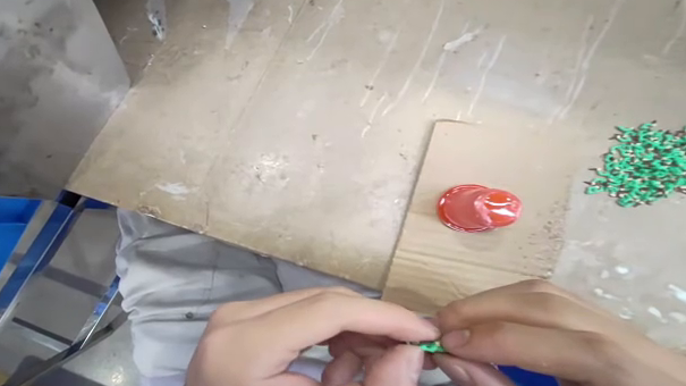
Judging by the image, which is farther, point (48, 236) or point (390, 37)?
point (48, 236)

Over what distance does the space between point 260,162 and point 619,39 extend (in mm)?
244

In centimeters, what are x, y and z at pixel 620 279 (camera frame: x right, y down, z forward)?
(15.9, 6.8, 25.0)

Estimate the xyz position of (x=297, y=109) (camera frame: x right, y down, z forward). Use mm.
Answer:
(-32, -73, 235)

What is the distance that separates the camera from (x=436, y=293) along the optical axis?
0.757 feet

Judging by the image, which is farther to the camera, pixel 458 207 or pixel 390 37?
pixel 390 37

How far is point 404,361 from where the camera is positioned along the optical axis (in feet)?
0.446

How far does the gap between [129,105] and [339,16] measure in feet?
0.533

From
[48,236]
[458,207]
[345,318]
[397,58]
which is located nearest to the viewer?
[345,318]

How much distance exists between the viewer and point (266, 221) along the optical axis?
22.6cm

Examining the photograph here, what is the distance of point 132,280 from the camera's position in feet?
1.205

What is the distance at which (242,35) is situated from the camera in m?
0.233

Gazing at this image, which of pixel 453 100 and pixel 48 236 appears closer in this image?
pixel 453 100

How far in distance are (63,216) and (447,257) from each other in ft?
1.551

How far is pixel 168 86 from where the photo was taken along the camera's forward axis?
0.225 meters

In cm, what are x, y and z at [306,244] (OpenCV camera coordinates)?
(-2.5, 4.4, 22.6)

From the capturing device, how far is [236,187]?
225mm

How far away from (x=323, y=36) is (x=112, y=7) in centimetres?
15.4

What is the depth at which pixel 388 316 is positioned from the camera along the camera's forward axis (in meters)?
0.137

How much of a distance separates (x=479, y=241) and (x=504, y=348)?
116 mm

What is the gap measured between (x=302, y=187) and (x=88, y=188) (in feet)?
0.482

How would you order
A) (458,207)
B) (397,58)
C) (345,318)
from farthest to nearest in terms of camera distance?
1. (397,58)
2. (458,207)
3. (345,318)

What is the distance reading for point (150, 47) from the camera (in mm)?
225
